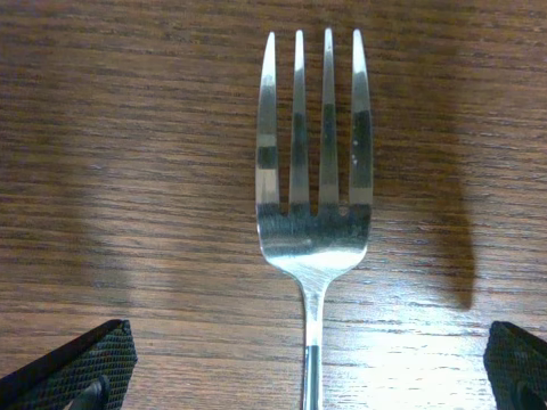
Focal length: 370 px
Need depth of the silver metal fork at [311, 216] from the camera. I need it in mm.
94 millimetres
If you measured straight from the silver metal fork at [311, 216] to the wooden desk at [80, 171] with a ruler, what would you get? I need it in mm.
61 millimetres
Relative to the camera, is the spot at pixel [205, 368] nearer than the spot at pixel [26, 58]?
no
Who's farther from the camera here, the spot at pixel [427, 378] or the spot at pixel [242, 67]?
the spot at pixel [427, 378]
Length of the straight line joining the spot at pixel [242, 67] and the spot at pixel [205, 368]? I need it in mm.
87 millimetres
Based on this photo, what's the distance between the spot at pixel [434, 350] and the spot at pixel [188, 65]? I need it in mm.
104 millimetres
